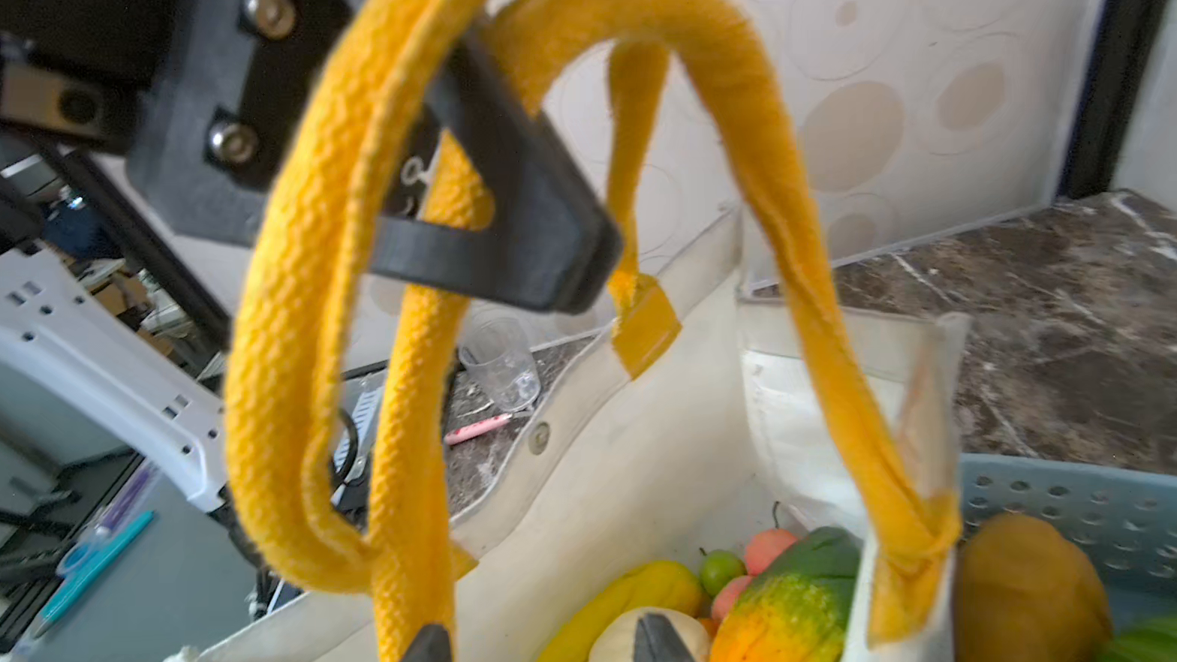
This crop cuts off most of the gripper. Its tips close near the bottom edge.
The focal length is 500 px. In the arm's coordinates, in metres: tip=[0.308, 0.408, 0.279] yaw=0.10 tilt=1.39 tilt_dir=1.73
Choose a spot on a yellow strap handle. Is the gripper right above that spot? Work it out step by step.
Yellow strap handle: pixel (307, 222)
Spot straight below the gripper: below the image
Gap right in the image: about -0.004 m
Gap up in the image: about 0.017 m
Image right, in the arm's axes = (cos(yaw), sin(yaw)) = (cos(0.10), sin(0.10)) = (0.995, 0.100)
Image up, in the arm's axes = (-sin(yaw), cos(yaw)) = (-0.100, 0.995)
Move = gap right * image right + gap up * image up = -0.004 * (0.995, 0.100) + 0.017 * (-0.100, 0.995) = (-0.006, 0.017) m
Target = tip + move = (0.308, 0.408) + (-0.006, 0.017) = (0.302, 0.425) m
Distance to move = sqrt((-0.006)^2 + 0.017^2) = 0.018 m
Lined up (within 0.02 m)? 0.018 < 0.02, so yes
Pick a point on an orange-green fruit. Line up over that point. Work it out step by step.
Orange-green fruit: pixel (782, 628)
Spot straight below the gripper: below the image
Gap right in the image: about 0.062 m
Gap up in the image: about 0.070 m
Image right, in the arm's axes = (cos(yaw), sin(yaw)) = (cos(0.10), sin(0.10)) = (0.995, 0.100)
Image up, in the arm's axes = (-sin(yaw), cos(yaw)) = (-0.100, 0.995)
Move = gap right * image right + gap up * image up = 0.062 * (0.995, 0.100) + 0.070 * (-0.100, 0.995) = (0.055, 0.076) m
Target = tip + move = (0.308, 0.408) + (0.055, 0.076) = (0.363, 0.484) m
Distance to move = sqrt(0.055^2 + 0.076^2) = 0.094 m
Lined up to begin with (within 0.02 m)? 0.094 >= 0.02, so no
